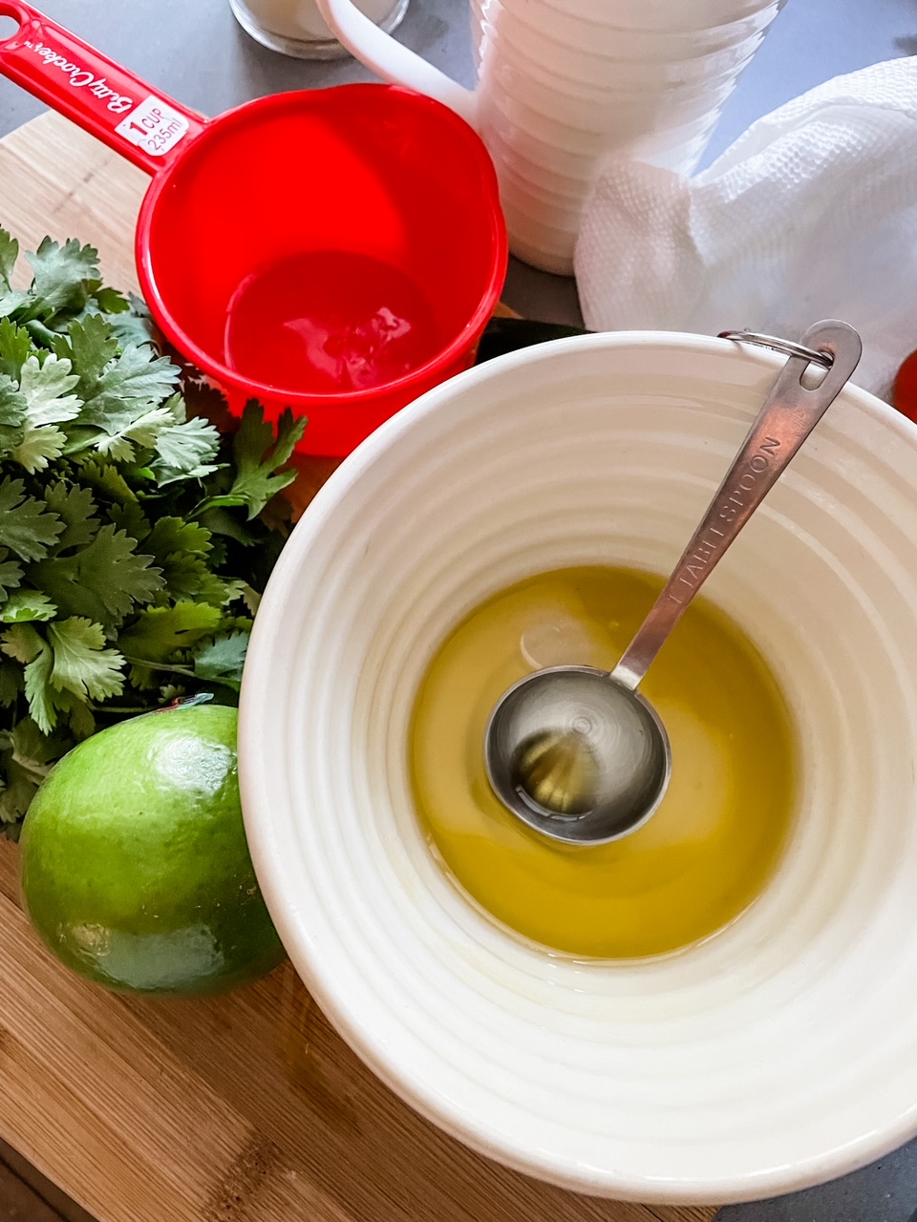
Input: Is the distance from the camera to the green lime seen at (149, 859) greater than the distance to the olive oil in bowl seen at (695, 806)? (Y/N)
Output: N
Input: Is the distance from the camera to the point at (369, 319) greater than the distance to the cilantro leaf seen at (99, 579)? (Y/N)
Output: Y
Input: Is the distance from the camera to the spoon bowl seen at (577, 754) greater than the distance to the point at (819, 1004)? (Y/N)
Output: Y
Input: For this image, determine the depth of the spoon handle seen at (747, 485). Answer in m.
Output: 0.302
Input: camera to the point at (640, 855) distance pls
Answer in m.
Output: 0.341
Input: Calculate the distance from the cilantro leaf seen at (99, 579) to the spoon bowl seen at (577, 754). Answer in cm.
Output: 12.2
